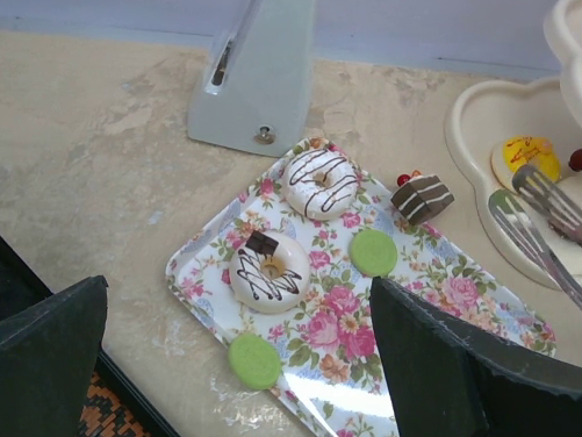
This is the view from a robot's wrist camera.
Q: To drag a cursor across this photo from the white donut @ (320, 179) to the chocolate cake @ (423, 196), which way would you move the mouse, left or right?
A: right
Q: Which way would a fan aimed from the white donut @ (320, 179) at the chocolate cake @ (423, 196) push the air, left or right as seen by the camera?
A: right
